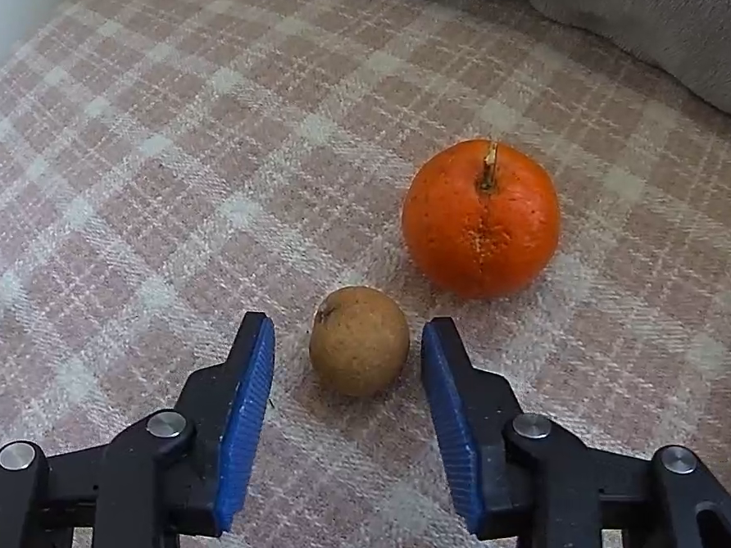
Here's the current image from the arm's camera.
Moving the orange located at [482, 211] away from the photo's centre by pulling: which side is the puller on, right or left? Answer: right
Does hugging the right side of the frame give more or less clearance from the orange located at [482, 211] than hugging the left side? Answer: less
